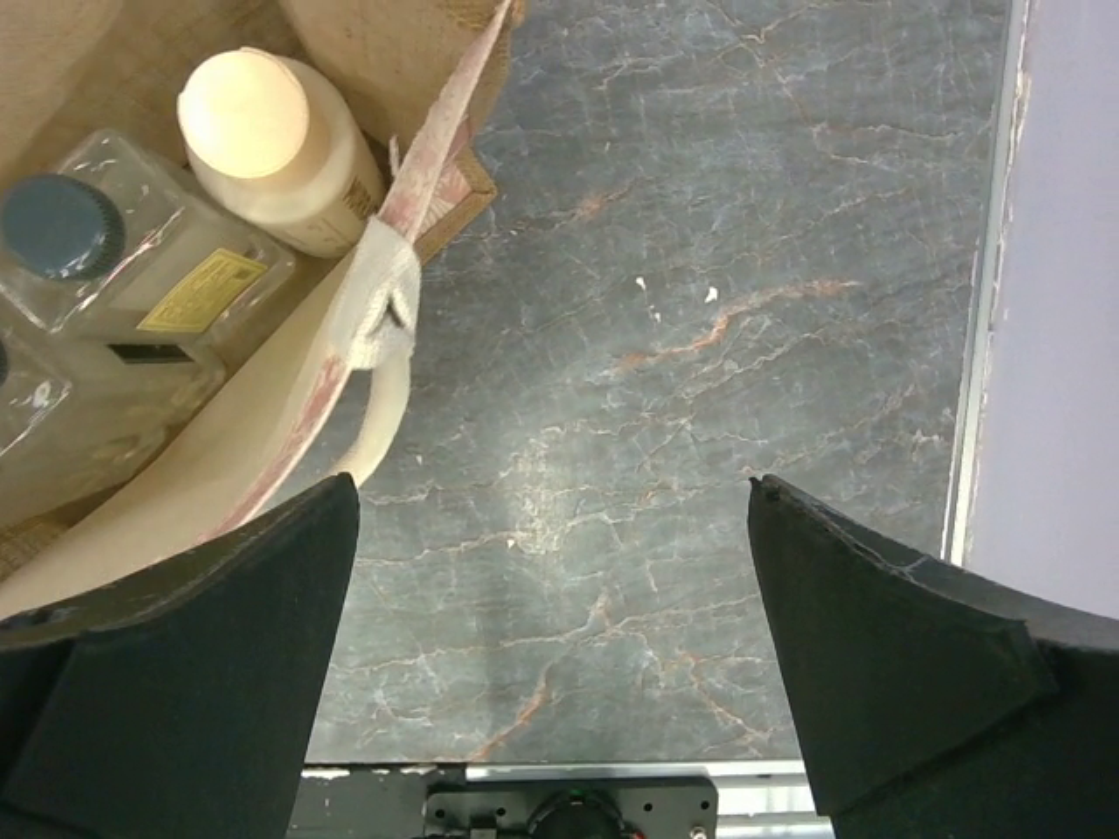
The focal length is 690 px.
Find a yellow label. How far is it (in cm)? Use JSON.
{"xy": [203, 289], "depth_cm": 31.3}
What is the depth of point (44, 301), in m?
0.244
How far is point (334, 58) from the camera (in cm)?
26.4
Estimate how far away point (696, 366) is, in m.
0.445
